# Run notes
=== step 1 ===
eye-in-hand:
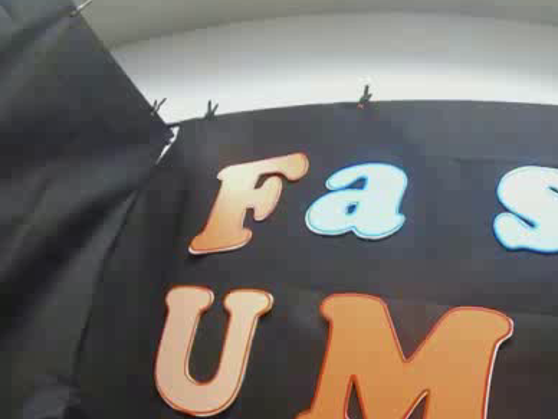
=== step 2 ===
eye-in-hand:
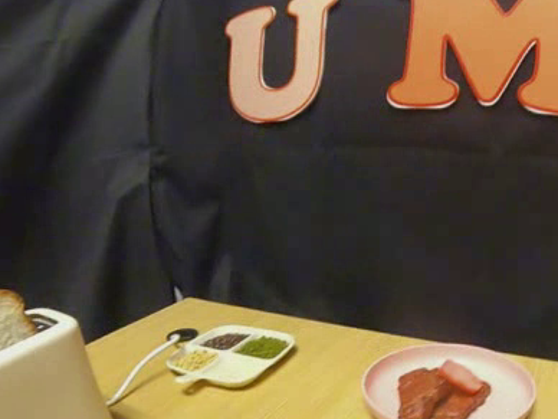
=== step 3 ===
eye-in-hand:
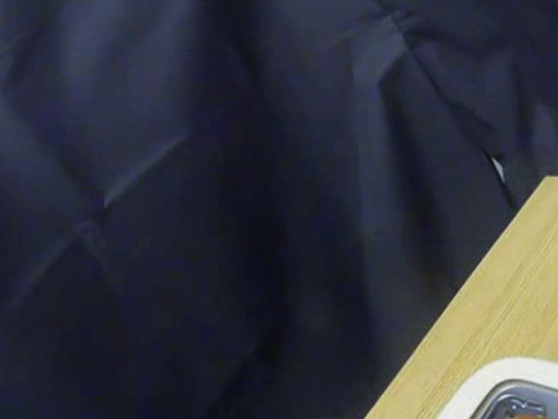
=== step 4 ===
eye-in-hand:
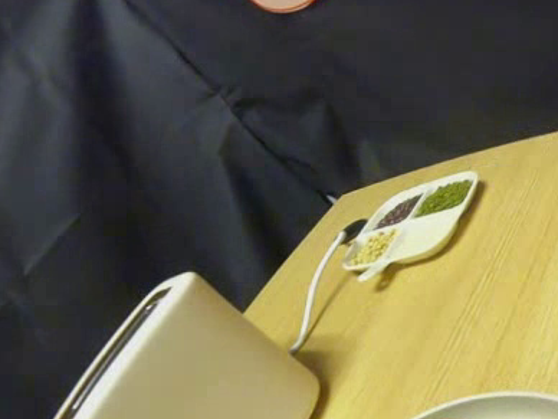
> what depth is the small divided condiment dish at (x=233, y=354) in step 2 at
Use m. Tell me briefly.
About 0.62 m from the camera.
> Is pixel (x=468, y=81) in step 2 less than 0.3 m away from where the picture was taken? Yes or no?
no
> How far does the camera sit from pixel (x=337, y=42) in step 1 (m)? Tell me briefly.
2.11 m from the camera.
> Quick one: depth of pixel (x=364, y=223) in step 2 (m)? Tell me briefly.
Pixel (x=364, y=223) in step 2 sits about 0.82 m away.
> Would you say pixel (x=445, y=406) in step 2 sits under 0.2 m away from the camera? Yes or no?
no
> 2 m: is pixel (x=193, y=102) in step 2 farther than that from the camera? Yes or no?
no
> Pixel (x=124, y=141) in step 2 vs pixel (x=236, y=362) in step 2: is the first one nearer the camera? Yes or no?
no
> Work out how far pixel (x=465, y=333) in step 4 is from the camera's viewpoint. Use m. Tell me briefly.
0.31 m from the camera.
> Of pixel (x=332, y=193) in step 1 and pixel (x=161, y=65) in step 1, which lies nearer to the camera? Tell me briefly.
Pixel (x=332, y=193) in step 1, I think.
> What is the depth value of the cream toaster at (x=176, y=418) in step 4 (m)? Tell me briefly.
Somewhere near 0.29 m.
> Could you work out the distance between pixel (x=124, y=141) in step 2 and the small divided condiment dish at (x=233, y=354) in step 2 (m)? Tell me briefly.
Best guess: 0.78 m.
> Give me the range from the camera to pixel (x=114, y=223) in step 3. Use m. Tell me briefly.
0.69 m or so.
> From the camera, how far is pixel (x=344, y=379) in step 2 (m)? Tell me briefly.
Somewhere near 0.53 m.
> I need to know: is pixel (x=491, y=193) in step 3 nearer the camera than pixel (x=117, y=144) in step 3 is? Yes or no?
no
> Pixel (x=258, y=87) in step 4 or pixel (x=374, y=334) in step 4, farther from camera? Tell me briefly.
Looks like pixel (x=258, y=87) in step 4.
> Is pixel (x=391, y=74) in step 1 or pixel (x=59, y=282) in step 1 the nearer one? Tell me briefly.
Pixel (x=59, y=282) in step 1.
